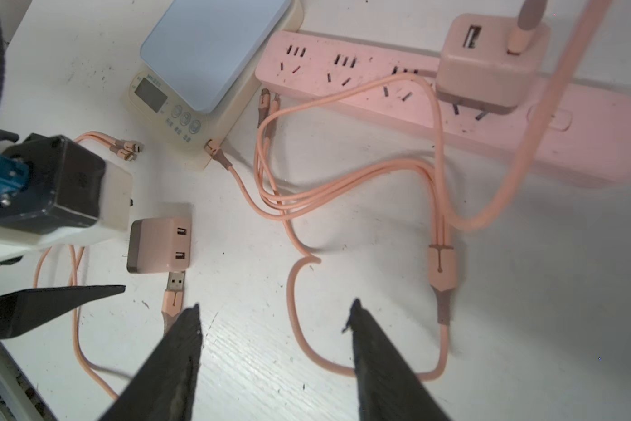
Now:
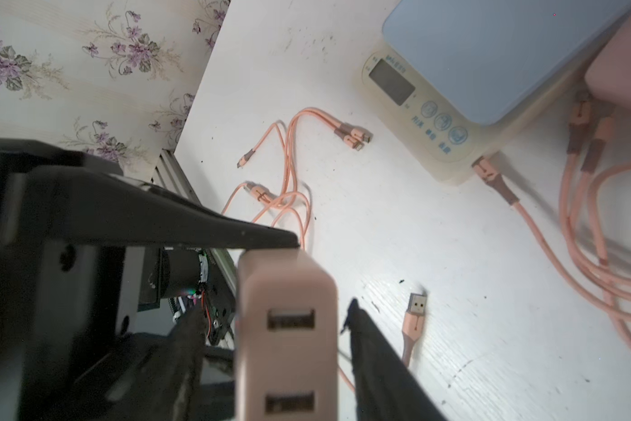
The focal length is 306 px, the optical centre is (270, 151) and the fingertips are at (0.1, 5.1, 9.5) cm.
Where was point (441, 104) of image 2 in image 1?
[184, 105]
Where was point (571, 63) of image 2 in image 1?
[247, 68]
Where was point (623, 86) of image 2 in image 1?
[270, 77]
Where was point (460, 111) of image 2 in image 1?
[190, 106]
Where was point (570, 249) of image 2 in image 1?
[259, 190]
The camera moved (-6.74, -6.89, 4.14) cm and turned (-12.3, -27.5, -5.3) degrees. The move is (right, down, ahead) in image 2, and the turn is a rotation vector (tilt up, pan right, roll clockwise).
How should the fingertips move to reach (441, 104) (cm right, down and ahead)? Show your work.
In image 1: (184, 105)
Lens distortion: small
Without the rotation = (184, 105) rotated by (12.3, 27.5, 5.3) degrees = (342, 33)
Parallax in x = 342 - 441 = -99 px
Pixels from centre = 342 - 270 = 72 px
Depth = (focal length * move right - pixels from centre * move ahead) / parallax = (306 * (-6.74) - 72 * 4.14) / (-99) = (-2062.44 - 298.08) / (-99) = -2360.52 / (-99) = 23.8 cm
Right of the camera ~ 13.3 cm
Down from the camera ~ -3.4 cm
From the fingertips = (right, down, depth) - fingertips = (13.3, -3.4, 23.8) - (0.1, 5.1, 9.5) = (13.2, -8.5, 14.3) cm
Between the fingers? no
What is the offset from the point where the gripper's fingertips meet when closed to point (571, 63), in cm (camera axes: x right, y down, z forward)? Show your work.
In image 1: (247, 68)
Lens distortion: small
Without the rotation = (247, 68) rotated by (12.3, 27.5, 5.3) degrees = (420, -16)
Parallax in x = 420 - 571 = -151 px
Pixels from centre = 420 - 270 = 150 px
Depth = (focal length * move right - pixels from centre * move ahead) / parallax = (306 * (-6.74) - 150 * 4.14) / (-151) = (-2062.44 - 621) / (-151) = -2683.44 / (-151) = 17.8 cm
Right of the camera ~ 17.6 cm
Down from the camera ~ -4.8 cm
From the fingertips = (right, down, depth) - fingertips = (17.6, -4.8, 17.8) - (0.1, 5.1, 9.5) = (17.5, -9.9, 8.3) cm
Between the fingers? no
